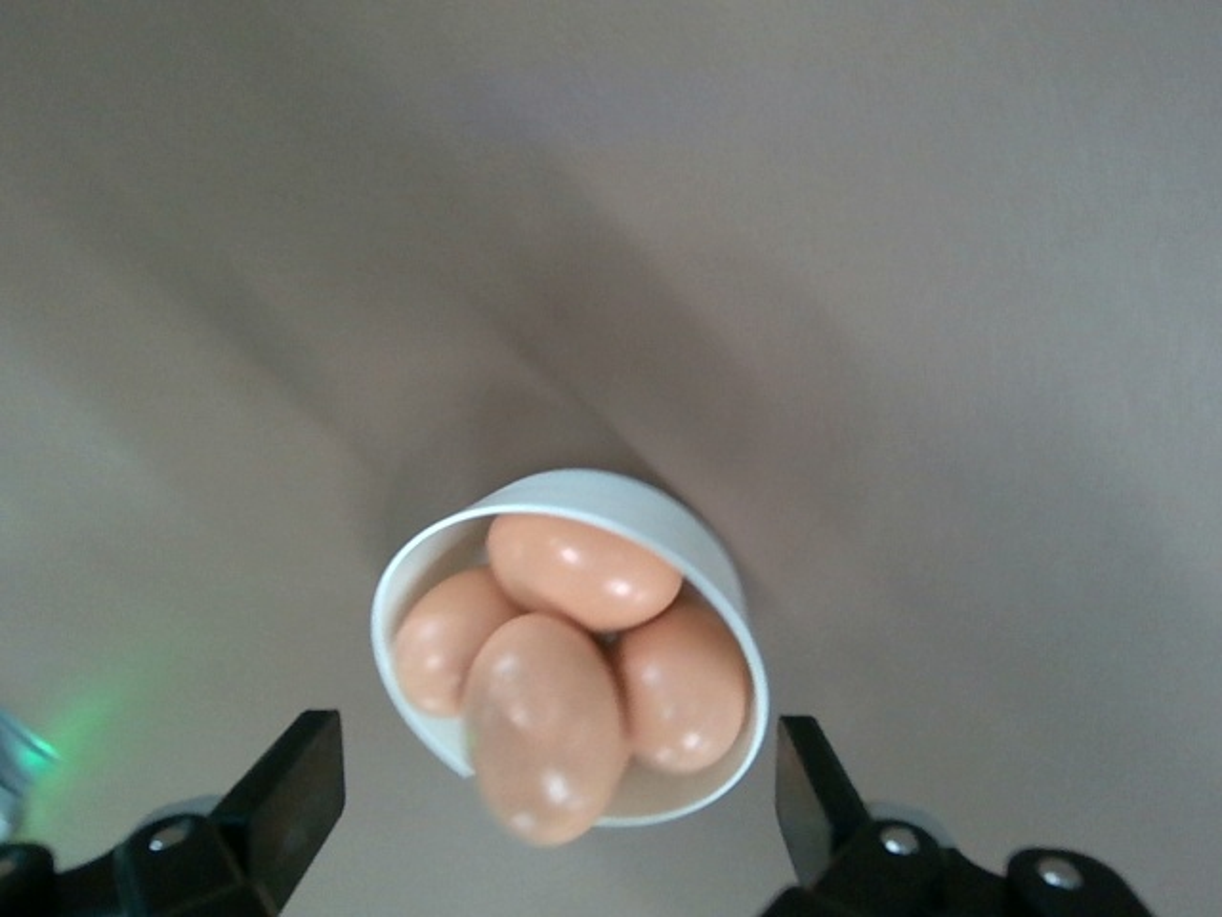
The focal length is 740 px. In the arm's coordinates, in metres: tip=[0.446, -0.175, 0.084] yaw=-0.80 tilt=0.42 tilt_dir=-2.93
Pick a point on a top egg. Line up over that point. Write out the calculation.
Top egg: pixel (545, 726)
Where the gripper would land: (613, 603)
Error right in the picture ≈ -0.012 m
Error up in the picture ≈ -0.023 m
Picture right, in the arm's axes = (cos(yaw), sin(yaw)) = (cos(-0.80), sin(-0.80)) = (0.697, -0.717)
Picture up, in the arm's axes = (-sin(yaw), cos(yaw)) = (0.717, 0.697)
Move = error right * picture right + error up * picture up = -0.012 * (0.697, -0.717) + (-0.023) * (0.717, 0.697) = (-0.025, -0.007) m
Target = tip + move = (0.446, -0.175) + (-0.025, -0.007) = (0.421, -0.182) m
Distance to move = sqrt((-0.025)^2 + (-0.007)^2) = 0.026 m
Lined up to begin with (within 0.02 m)? 0.026 >= 0.02, so no
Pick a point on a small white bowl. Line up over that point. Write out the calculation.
Small white bowl: pixel (711, 572)
Where the gripper would land: (613, 603)
Error right in the picture ≈ 0.025 m
Error up in the picture ≈ 0.006 m
Picture right, in the arm's axes = (cos(yaw), sin(yaw)) = (cos(-0.80), sin(-0.80)) = (0.697, -0.717)
Picture up, in the arm's axes = (-sin(yaw), cos(yaw)) = (0.717, 0.697)
Move = error right * picture right + error up * picture up = 0.025 * (0.697, -0.717) + 0.006 * (0.717, 0.697) = (0.022, -0.014) m
Target = tip + move = (0.446, -0.175) + (0.022, -0.014) = (0.468, -0.189) m
Distance to move = sqrt(0.022^2 + (-0.014)^2) = 0.026 m
Lined up to begin with (within 0.02 m)? 0.026 >= 0.02, so no
